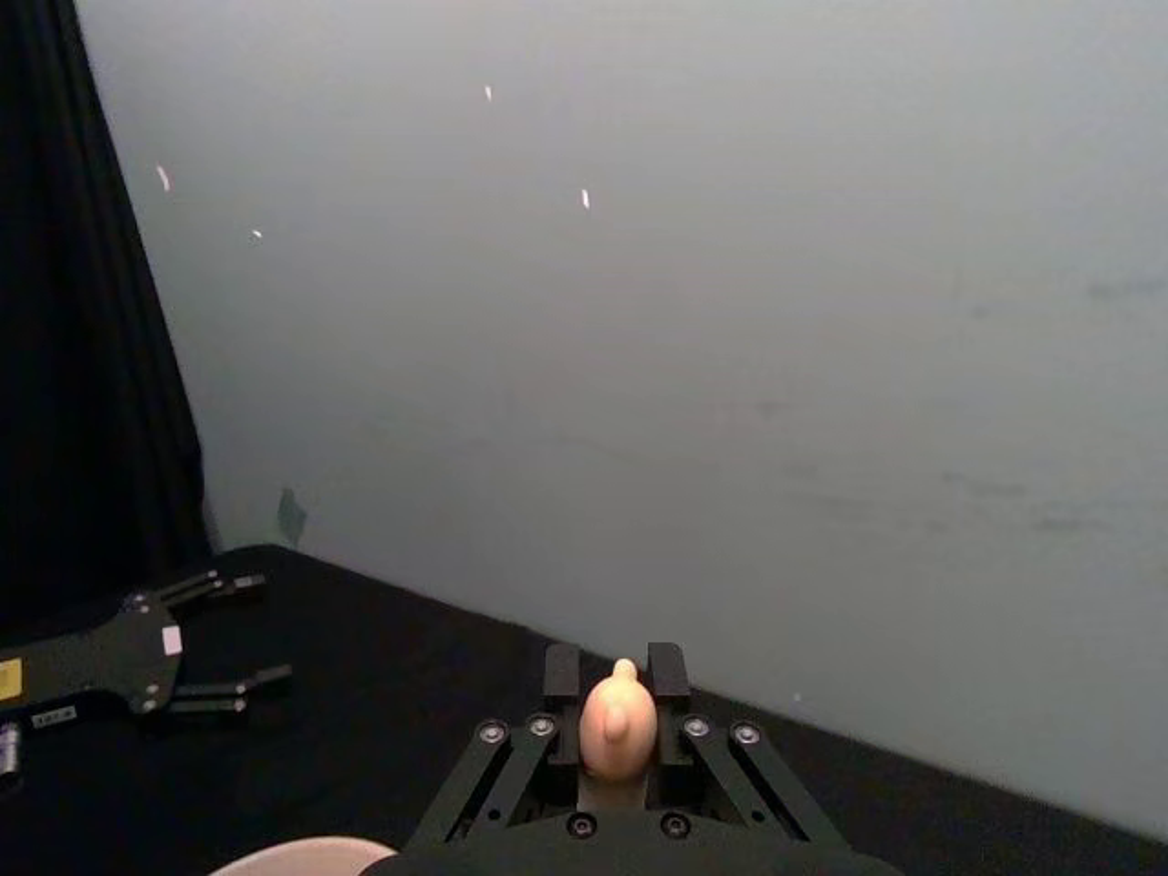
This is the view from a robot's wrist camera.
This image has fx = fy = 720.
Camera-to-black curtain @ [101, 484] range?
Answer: Roughly 92.3 centimetres
